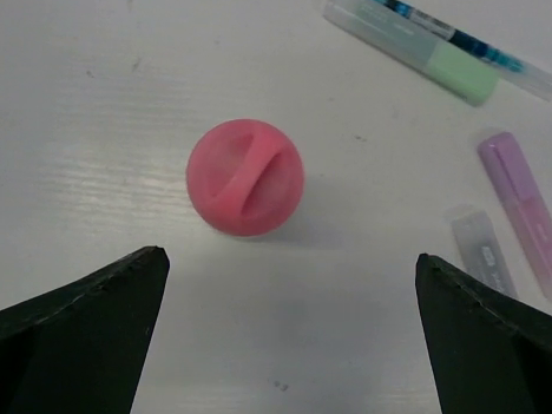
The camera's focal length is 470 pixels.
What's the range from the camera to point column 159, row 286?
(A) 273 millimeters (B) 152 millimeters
(B) 152 millimeters
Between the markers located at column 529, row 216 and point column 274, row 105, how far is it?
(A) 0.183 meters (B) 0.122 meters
(A) 0.183 meters
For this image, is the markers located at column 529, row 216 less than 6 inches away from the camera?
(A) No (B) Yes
(A) No
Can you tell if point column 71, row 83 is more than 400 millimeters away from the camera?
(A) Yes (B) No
(B) No
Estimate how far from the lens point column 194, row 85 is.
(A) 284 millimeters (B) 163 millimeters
(A) 284 millimeters
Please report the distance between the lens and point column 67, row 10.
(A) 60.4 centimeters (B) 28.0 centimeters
(B) 28.0 centimeters
